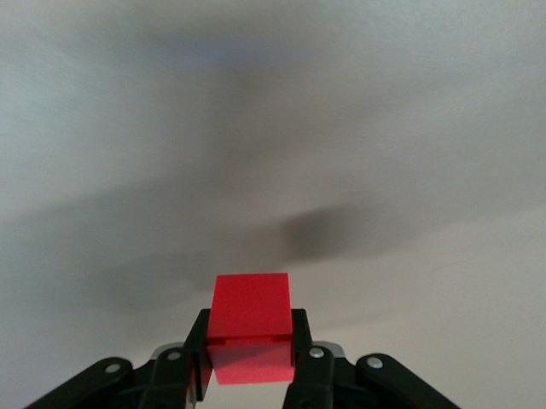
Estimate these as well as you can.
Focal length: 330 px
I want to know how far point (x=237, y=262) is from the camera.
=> Roughly 20cm
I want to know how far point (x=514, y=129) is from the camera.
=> Roughly 15cm
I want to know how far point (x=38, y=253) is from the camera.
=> Roughly 20cm
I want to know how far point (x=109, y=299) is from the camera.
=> Roughly 22cm
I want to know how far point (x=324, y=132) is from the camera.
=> Roughly 15cm
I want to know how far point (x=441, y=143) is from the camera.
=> Roughly 16cm
